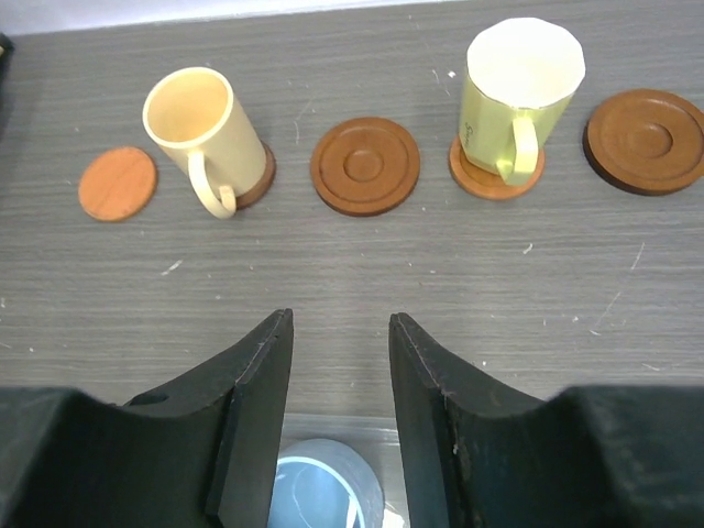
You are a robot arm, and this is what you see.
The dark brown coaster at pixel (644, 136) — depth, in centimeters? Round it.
40 centimeters
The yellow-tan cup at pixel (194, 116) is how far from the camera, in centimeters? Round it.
41 centimeters
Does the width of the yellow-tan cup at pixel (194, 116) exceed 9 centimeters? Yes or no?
no
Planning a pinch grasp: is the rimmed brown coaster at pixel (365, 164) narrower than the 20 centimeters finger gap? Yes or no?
yes
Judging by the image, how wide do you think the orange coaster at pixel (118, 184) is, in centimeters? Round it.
9 centimeters
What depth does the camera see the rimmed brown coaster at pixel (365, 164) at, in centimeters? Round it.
43 centimeters
